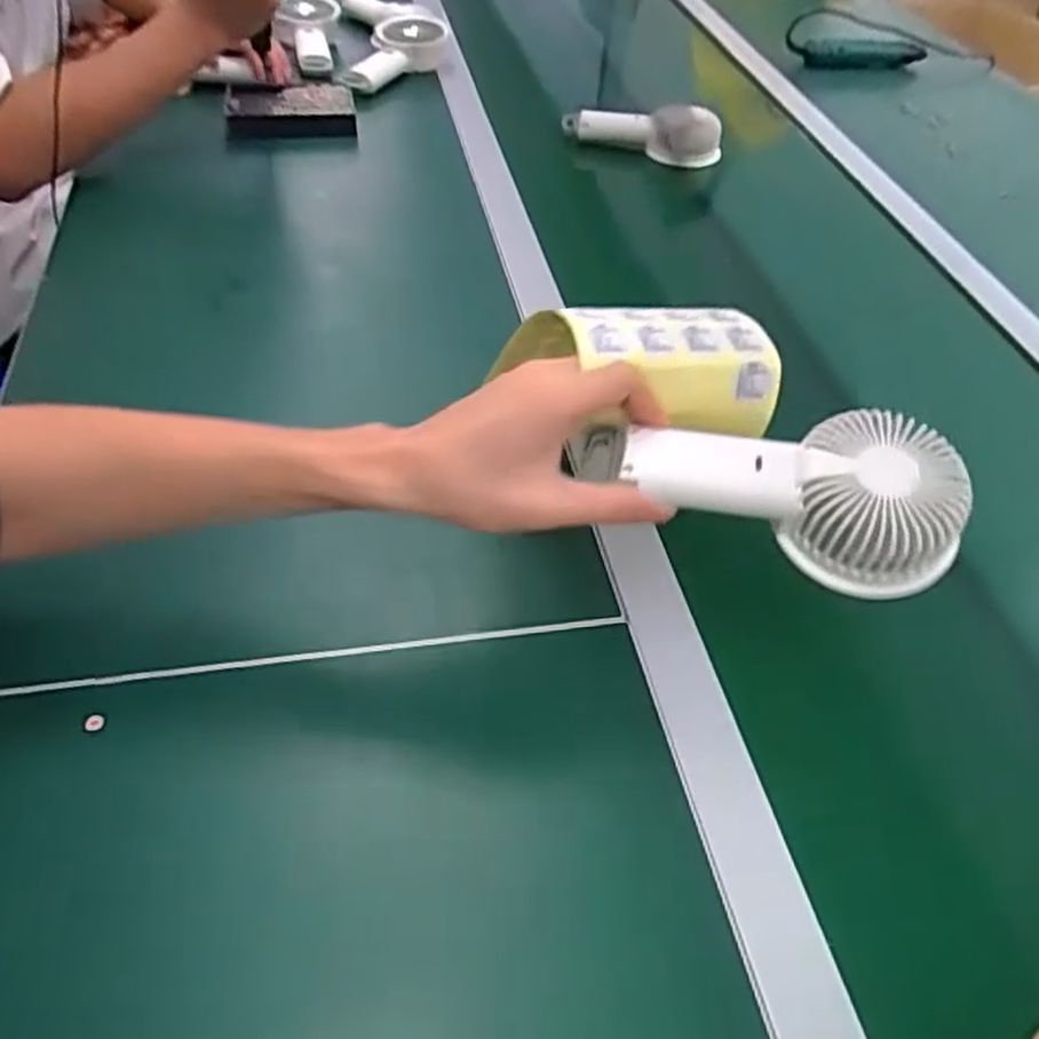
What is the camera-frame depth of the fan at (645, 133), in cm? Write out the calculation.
Opposite edges: (564, 132), (722, 132)
True size across the line of sight ≈ 19.2 cm
Apparent size = 722 - 564 = 158 px
Focal length ≈ 850 px
Depth = focal length · true size / apparent size = 850 · 19.2 / 158 = 103.3 cm
